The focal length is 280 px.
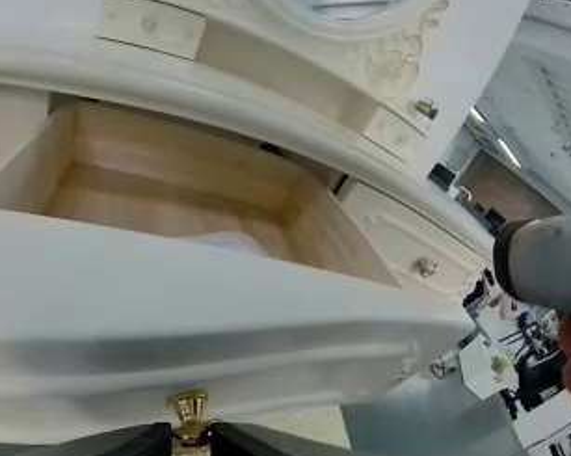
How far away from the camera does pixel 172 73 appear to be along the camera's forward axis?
0.682 ft

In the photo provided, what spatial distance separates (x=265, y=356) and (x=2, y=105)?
32.4 cm

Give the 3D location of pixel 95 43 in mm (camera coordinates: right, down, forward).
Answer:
(-263, -306, 349)

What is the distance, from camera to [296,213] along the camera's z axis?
39.6 centimetres

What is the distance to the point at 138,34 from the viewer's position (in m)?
0.381

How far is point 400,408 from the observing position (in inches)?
48.91

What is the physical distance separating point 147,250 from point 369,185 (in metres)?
0.317

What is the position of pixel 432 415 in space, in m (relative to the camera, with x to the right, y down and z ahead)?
(0.883, 0.964, 1.351)

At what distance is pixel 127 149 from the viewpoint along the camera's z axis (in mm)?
293

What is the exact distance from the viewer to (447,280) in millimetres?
511

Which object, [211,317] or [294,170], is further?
[294,170]

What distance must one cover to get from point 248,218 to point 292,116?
141mm

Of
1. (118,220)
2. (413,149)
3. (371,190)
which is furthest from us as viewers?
(413,149)

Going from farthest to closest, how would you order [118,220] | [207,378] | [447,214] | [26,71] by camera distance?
[447,214] → [118,220] → [26,71] → [207,378]

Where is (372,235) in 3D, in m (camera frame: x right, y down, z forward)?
(0.123, 0.008, 0.414)

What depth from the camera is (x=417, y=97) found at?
0.758 m

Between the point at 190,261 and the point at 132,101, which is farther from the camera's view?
the point at 132,101

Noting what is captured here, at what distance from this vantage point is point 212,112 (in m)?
0.232

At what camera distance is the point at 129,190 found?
0.934 ft

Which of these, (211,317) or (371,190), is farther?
(371,190)

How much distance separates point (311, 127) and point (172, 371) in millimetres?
259

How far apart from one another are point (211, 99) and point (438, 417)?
1871 millimetres

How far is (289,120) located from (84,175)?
22.4 cm
